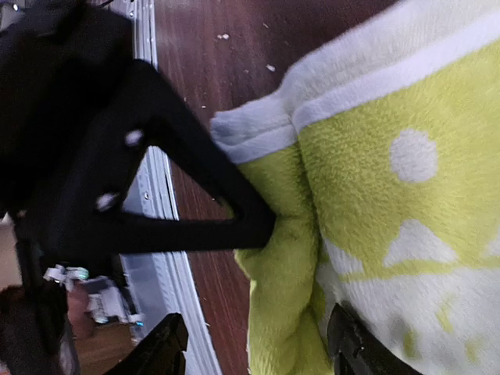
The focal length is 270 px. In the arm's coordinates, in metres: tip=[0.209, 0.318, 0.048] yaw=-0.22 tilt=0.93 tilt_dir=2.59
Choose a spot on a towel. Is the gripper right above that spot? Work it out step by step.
Towel: pixel (370, 152)
Going straight down, the gripper lands at: (278, 317)
Gap right in the image ≈ 0.027 m
Gap up in the image ≈ 0.067 m
Image right, in the arm's axes = (cos(yaw), sin(yaw)) = (cos(-0.22), sin(-0.22)) = (0.976, -0.218)
Image up, in the arm's axes = (-sin(yaw), cos(yaw)) = (0.218, 0.976)
Move = gap right * image right + gap up * image up = 0.027 * (0.976, -0.218) + 0.067 * (0.218, 0.976) = (0.041, 0.060) m
New position = tip + move = (0.209, 0.318) + (0.041, 0.060) = (0.250, 0.378) m
Distance to move = sqrt(0.041^2 + 0.060^2) = 0.073 m
Lined up (within 0.02 m)? 0.073 >= 0.02, so no
